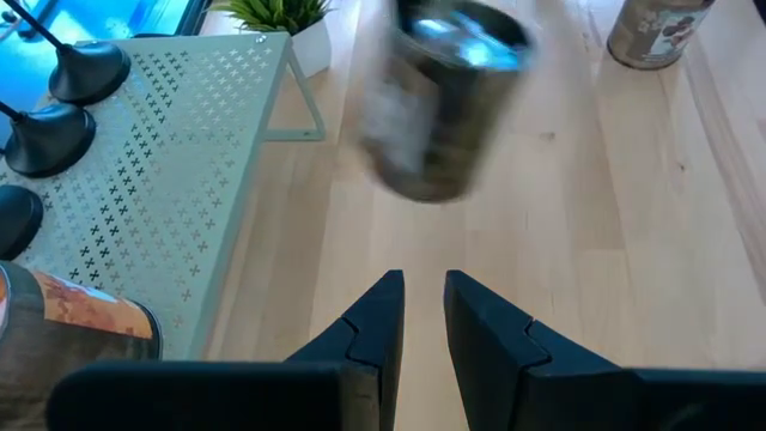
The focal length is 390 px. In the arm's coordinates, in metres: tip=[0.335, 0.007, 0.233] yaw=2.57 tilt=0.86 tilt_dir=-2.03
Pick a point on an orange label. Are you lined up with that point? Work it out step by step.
Orange label: pixel (80, 305)
Going straight down, the gripper lands at: (439, 383)
Error right in the image ≈ -0.162 m
Error up in the image ≈ 0.016 m
Image right, in the arm's axes = (cos(yaw), sin(yaw)) = (cos(2.57), sin(2.57)) = (-0.841, 0.541)
Image up, in the arm's axes = (-sin(yaw), cos(yaw)) = (-0.541, -0.841)
Move = error right * image right + error up * image up = -0.162 * (-0.841, 0.541) + 0.016 * (-0.541, -0.841) = (0.128, -0.101) m
Target = tip + move = (0.335, 0.007) + (0.128, -0.101) = (0.463, -0.094) m
Length of the move = sqrt(0.128^2 + (-0.101)^2) = 0.163 m
Lined up (within 0.02 m)? 0.163 >= 0.02, so no
